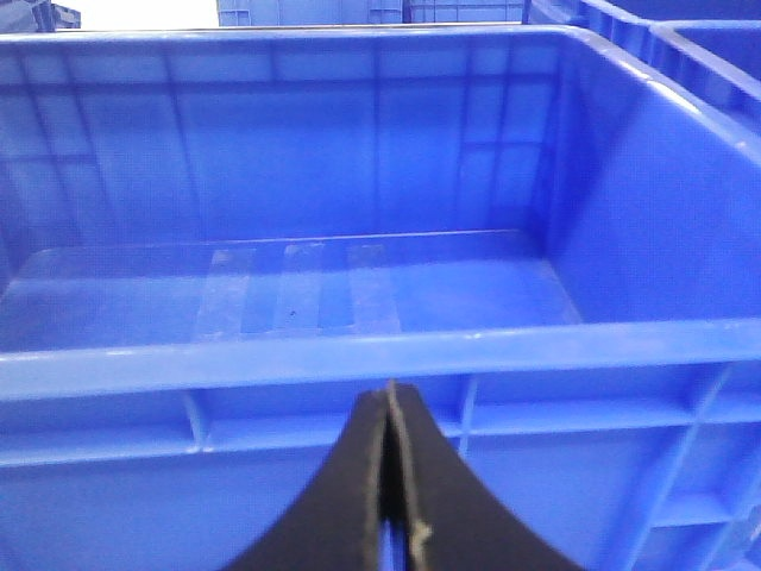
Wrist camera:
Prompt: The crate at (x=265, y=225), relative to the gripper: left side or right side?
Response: Left

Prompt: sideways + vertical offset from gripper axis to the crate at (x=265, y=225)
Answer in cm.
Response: Left: 8.9 cm / down: 5.3 cm

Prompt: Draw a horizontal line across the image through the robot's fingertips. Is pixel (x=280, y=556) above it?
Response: No

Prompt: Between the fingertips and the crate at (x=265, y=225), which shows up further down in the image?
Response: The fingertips

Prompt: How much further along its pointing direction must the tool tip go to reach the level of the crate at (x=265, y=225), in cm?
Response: 33.9 cm

